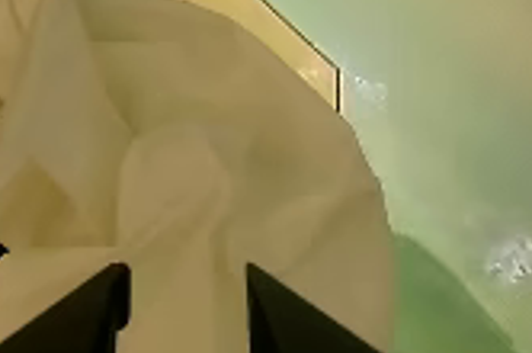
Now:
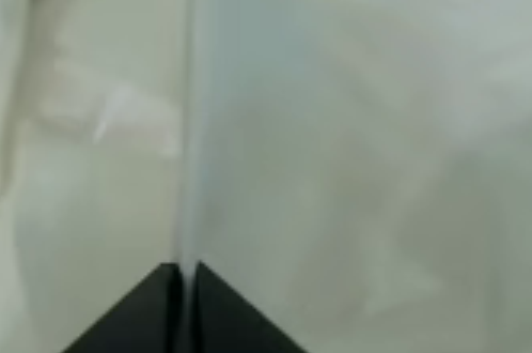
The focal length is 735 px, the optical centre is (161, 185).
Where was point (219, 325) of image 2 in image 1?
on the gripper
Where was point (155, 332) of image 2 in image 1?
on the gripper
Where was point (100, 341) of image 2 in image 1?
on the gripper
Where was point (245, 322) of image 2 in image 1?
on the gripper
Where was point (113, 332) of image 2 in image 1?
on the gripper
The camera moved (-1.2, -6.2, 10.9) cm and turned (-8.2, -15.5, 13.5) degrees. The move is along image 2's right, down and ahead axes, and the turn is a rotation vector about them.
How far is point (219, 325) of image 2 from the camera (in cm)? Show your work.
Same point in image 1: it moves with the camera, so can't triangulate
Depth ≈ 13.3 cm
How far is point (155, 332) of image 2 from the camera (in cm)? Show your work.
Same point in image 1: it moves with the camera, so can't triangulate
Depth ≈ 13.0 cm
